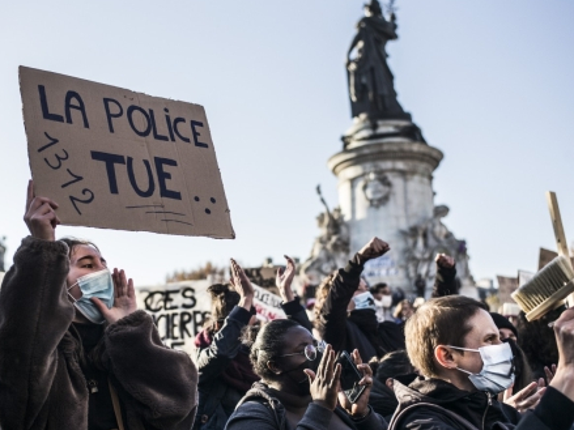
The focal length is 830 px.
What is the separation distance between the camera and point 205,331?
5.70 m

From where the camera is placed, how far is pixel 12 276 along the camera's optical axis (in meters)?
2.75

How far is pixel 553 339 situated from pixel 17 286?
4071 mm

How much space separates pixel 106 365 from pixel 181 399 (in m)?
0.30

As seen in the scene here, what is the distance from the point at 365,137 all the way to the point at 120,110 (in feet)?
65.2

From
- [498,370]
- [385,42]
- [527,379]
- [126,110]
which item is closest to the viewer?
[498,370]

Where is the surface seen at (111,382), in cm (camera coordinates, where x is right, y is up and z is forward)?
(-64, -61, 300)

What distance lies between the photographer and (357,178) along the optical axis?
22908 mm

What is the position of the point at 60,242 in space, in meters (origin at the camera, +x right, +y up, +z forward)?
(-0.79, -0.10, 2.85)

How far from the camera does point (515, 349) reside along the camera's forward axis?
4.45m

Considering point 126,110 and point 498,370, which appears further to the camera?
point 126,110

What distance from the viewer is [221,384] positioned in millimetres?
5154

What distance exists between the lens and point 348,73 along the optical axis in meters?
25.8

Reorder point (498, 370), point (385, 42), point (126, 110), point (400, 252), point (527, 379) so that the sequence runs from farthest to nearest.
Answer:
point (385, 42) > point (400, 252) > point (527, 379) > point (126, 110) > point (498, 370)

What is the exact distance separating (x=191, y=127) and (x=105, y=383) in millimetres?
1386

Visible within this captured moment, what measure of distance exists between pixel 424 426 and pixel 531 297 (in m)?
1.56

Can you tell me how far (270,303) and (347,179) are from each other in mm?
14329

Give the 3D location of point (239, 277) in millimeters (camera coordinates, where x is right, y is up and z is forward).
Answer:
(-286, -381, 5009)

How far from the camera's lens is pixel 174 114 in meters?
3.86

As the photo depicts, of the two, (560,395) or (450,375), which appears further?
(450,375)

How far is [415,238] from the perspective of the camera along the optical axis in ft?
72.6

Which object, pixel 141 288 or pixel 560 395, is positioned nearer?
pixel 560 395

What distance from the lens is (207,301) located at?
9887 millimetres
